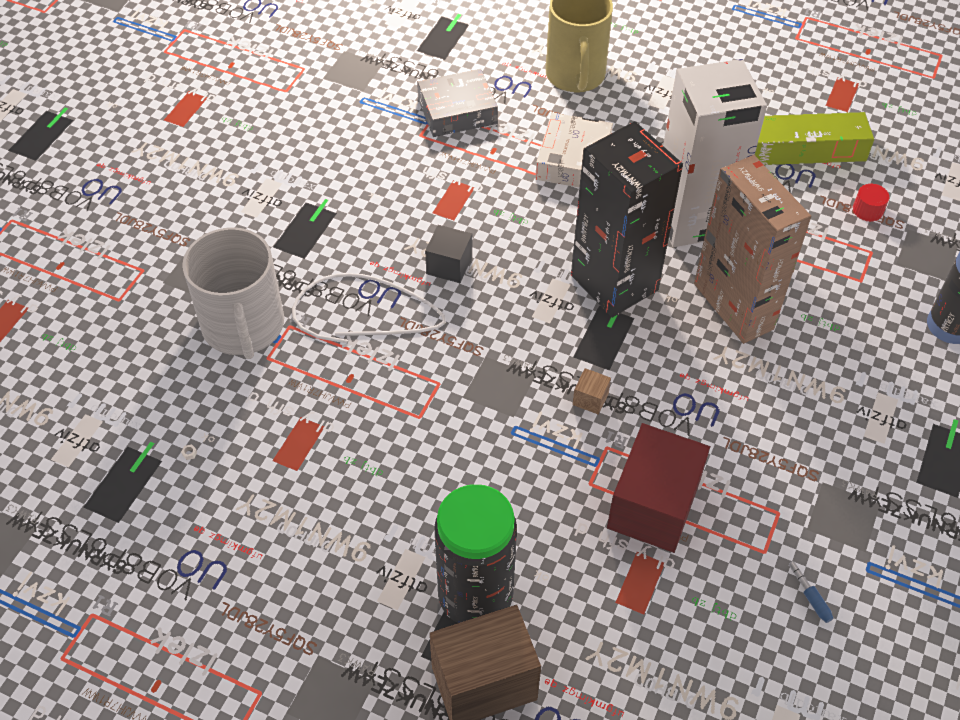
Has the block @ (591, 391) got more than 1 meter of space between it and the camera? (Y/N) Y
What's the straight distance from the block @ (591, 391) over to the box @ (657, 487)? 0.15 meters
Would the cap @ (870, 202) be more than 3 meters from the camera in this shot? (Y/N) N
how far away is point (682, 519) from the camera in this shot 1.11 meters
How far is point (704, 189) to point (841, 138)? 0.23 meters
